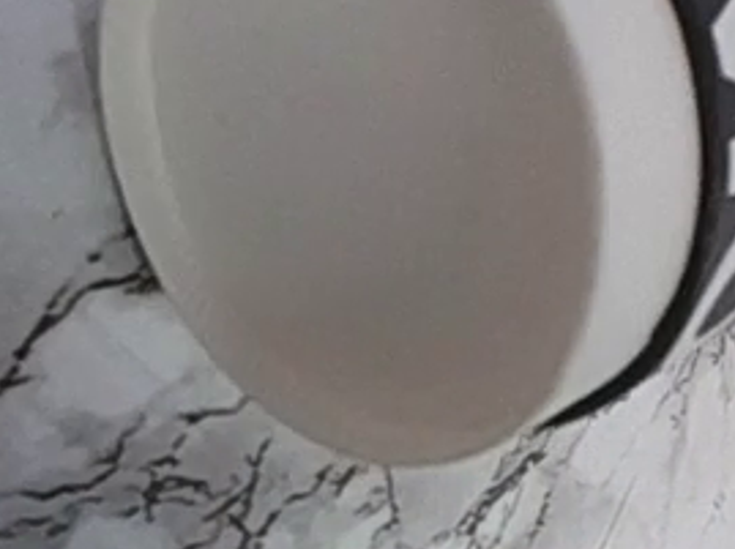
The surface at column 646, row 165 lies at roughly 65mm from the camera.
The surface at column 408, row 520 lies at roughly 144mm from the camera.
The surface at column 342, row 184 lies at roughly 79mm from the camera.
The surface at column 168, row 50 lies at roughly 87mm from the camera.
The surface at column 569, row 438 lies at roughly 192mm from the camera.
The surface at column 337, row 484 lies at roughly 131mm from the camera.
